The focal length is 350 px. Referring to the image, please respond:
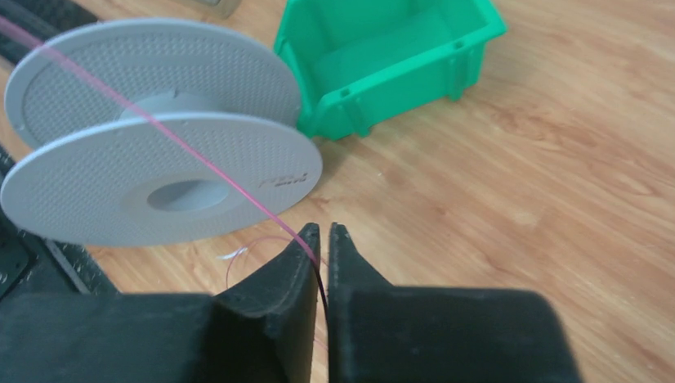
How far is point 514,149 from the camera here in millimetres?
300

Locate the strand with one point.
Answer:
(216,168)

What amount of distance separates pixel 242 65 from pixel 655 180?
318 millimetres

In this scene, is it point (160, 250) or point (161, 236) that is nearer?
point (161, 236)

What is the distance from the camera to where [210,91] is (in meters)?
0.24

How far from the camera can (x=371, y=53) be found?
1.177 ft

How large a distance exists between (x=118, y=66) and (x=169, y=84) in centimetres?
3.0

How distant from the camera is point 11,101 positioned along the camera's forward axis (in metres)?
0.20

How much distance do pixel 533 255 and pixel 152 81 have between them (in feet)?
0.99

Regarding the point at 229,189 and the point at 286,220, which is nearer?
the point at 229,189

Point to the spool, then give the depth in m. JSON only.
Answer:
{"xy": [156, 180], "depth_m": 0.213}

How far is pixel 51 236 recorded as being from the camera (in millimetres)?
237

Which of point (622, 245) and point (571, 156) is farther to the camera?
point (571, 156)

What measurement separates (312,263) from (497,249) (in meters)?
0.23

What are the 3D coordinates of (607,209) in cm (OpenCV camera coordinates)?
(21.0, 1.4, 27.1)

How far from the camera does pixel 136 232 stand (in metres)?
0.27

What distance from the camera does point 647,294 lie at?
9.87 inches

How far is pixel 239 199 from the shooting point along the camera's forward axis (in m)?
0.28

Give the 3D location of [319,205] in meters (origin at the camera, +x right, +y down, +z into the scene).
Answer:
(-0.017, 0.013, 0.333)
